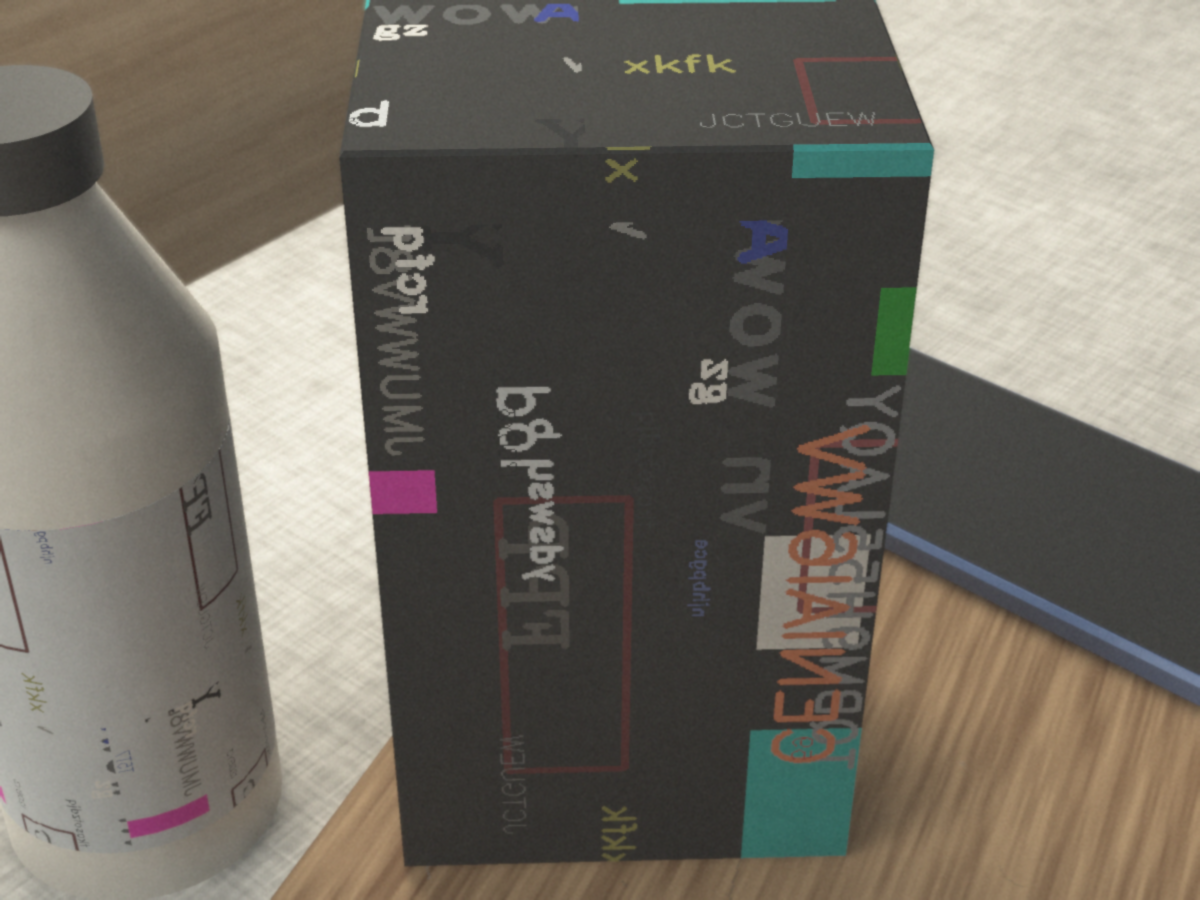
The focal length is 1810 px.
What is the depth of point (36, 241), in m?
0.303
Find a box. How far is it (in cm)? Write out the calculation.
Position in the image: (630, 412)
Endpoints: (364, 433), (898, 433)
Span in the image = 898 - 364 = 534 px
True span: about 9.3 cm
Distance = focal length * true span / span in the image = 1810 * 9.3 / 534 = 31.5 cm
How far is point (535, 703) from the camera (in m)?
0.353
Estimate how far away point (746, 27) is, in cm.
31.9
